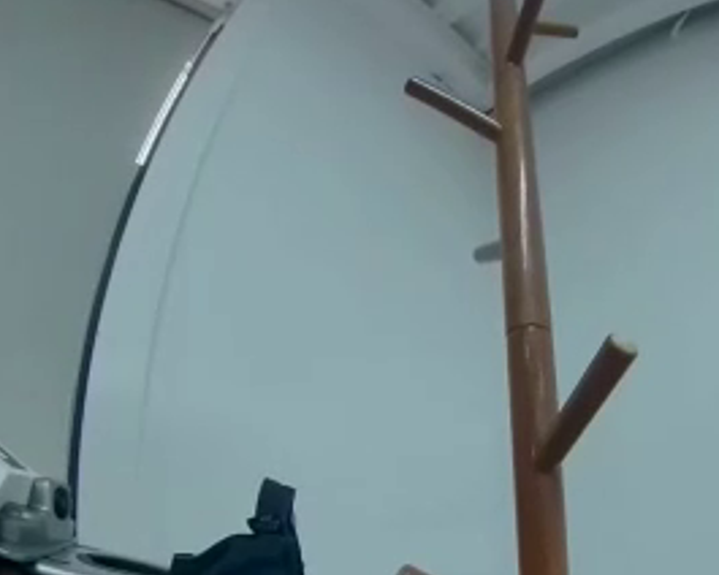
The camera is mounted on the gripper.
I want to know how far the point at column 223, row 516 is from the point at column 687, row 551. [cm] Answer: 97.5 centimetres.
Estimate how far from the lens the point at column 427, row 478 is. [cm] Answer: 90.9 centimetres.
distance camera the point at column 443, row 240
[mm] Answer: 1269 millimetres.
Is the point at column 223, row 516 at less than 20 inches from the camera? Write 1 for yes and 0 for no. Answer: 0
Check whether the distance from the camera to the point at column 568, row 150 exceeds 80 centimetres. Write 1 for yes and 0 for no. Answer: 1
